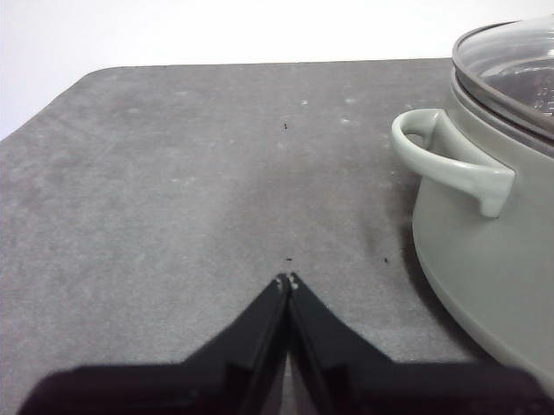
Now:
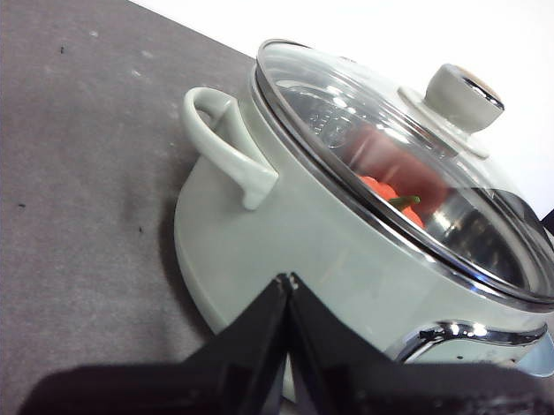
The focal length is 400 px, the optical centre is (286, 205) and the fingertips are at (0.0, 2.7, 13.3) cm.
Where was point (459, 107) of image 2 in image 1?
out of view
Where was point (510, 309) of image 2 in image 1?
out of view
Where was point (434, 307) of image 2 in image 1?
out of view
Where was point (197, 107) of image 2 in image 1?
[406, 132]
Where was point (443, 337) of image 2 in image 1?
out of view
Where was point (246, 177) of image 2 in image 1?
[478, 185]
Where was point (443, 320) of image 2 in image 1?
out of view
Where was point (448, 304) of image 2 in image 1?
out of view
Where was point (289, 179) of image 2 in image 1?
[529, 173]
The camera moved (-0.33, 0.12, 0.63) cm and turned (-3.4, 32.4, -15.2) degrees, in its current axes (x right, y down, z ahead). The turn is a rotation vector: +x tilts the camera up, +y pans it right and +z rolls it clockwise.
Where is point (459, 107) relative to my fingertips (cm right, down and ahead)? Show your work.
In image 1: out of view, so can't triangulate
Estimated depth ≈ 24.5 cm
Right of the camera = (x - centre x) × depth / focal length = (459 - 286) × 24.5 / 400 = 10.6 cm
Down from the camera = (y - centre y) × depth / focal length = (107 - 205) × 24.5 / 400 = -6.0 cm
Offset = (right, down, depth) - fingertips = (10.6, -6.0, 24.5) - (0.0, 2.7, 13.3) = (10.6, -8.7, 11.2) cm
Would the fingertips close on that exact spot? no
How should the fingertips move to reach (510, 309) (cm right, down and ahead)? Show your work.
In image 1: out of view, so can't triangulate
Estimated depth ≈ 18.9 cm
Right of the camera = (x - centre x) × depth / focal length = (510 - 286) × 18.9 / 400 = 10.6 cm
Down from the camera = (y - centre y) × depth / focal length = (309 - 205) × 18.9 / 400 = 4.9 cm
Offset = (right, down, depth) - fingertips = (10.6, 4.9, 18.9) - (0.0, 2.7, 13.3) = (10.6, 2.2, 5.6) cm
Would the fingertips close on that exact spot? no
